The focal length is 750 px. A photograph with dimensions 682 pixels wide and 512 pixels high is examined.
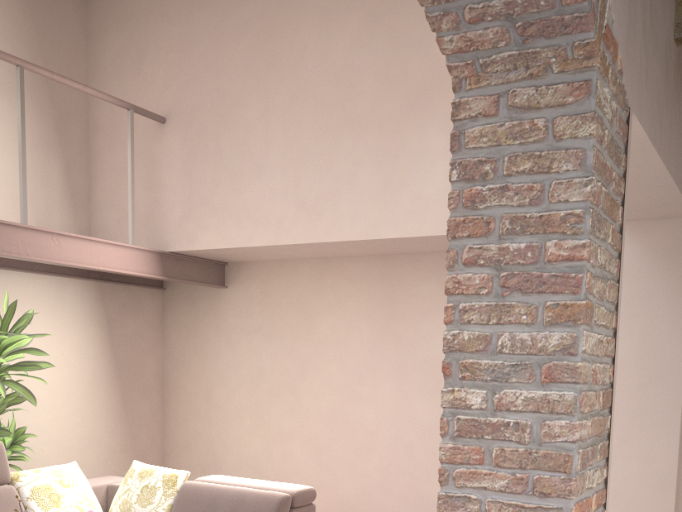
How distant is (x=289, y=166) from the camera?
17.7 ft

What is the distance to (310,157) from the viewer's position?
17.4 feet

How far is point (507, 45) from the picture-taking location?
208 cm

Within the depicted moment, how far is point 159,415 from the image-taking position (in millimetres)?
6631

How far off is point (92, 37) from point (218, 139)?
1547 mm

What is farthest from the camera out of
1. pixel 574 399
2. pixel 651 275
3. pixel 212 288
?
pixel 212 288

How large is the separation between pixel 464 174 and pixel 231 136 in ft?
12.2

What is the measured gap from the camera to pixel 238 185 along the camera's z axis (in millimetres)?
5591

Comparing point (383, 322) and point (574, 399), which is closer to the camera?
point (574, 399)

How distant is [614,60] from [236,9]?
4.03 meters

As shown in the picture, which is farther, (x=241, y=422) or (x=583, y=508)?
(x=241, y=422)

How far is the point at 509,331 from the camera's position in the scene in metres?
2.03

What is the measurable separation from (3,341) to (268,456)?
227cm

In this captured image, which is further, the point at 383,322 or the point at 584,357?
the point at 383,322

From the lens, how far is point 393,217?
4.92 m

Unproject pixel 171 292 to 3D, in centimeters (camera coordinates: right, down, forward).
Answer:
(-148, 33, 675)

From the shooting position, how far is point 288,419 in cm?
596

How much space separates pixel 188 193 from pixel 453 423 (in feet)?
13.5

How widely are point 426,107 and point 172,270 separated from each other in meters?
2.31

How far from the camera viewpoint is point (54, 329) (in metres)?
5.81

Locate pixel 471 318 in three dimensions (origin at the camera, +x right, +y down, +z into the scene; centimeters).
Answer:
(36, 17, 209)

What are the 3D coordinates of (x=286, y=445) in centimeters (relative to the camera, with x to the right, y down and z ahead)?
(-45, 151, 594)

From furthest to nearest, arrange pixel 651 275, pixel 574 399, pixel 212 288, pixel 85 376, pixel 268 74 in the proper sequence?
pixel 212 288 > pixel 85 376 > pixel 268 74 > pixel 651 275 > pixel 574 399
